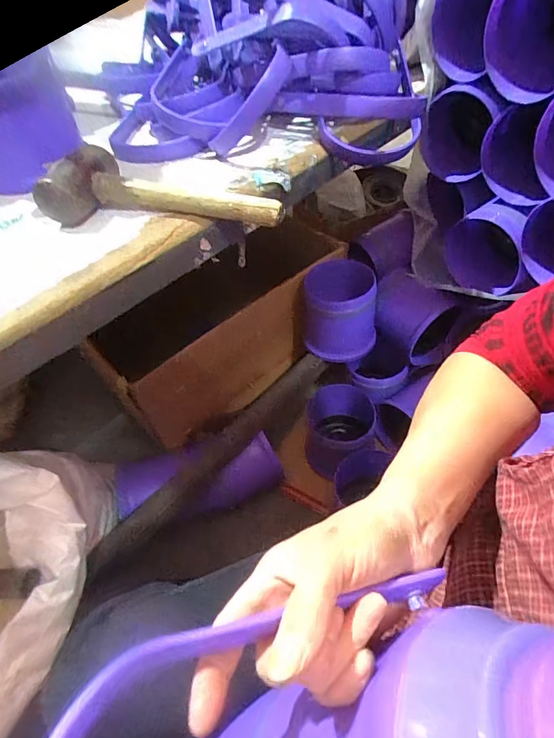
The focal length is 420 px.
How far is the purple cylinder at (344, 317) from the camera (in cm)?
88.7
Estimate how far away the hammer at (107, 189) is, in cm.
49.6
